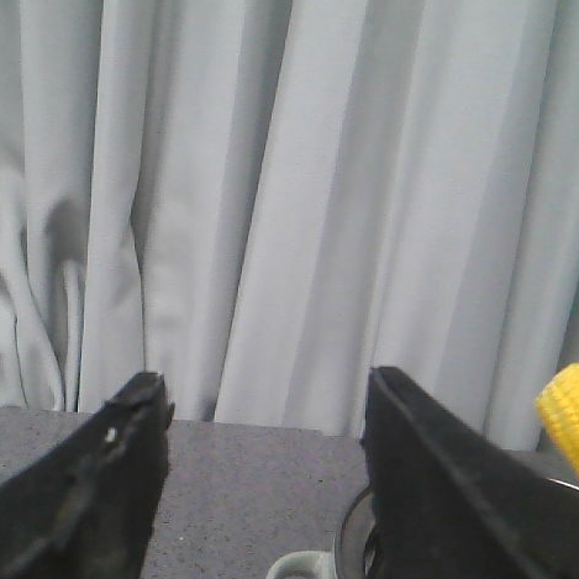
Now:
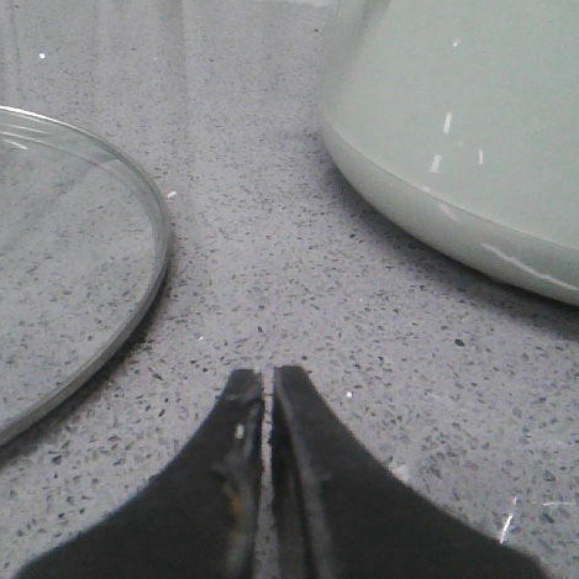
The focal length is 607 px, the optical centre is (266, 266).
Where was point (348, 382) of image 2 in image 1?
out of view
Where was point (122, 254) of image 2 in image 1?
out of view
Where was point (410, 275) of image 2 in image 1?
out of view
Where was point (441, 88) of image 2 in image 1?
out of view
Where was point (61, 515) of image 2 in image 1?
out of view
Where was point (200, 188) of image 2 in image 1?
out of view
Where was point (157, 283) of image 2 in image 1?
out of view
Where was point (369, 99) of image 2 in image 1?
out of view
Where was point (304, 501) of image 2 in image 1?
on the gripper
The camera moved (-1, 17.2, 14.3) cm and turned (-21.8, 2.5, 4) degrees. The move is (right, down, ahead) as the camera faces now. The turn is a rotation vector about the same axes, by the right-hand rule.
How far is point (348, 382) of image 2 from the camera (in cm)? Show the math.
In image 1: out of view, so can't triangulate
Depth ≈ 18.6 cm
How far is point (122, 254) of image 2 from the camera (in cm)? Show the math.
In image 1: out of view, so can't triangulate
Depth ≈ 23.0 cm
